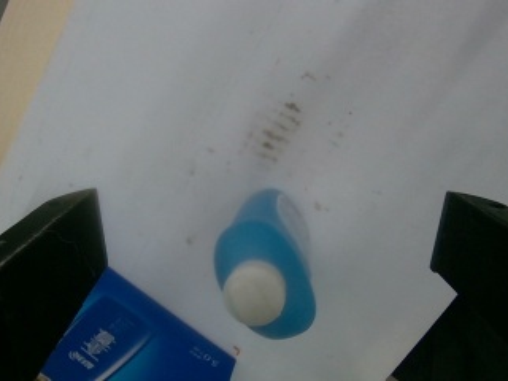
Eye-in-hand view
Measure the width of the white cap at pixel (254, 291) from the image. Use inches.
1.2in

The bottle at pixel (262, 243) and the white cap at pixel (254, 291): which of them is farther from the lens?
the bottle

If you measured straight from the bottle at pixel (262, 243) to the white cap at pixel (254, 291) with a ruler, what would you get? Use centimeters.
3.4cm

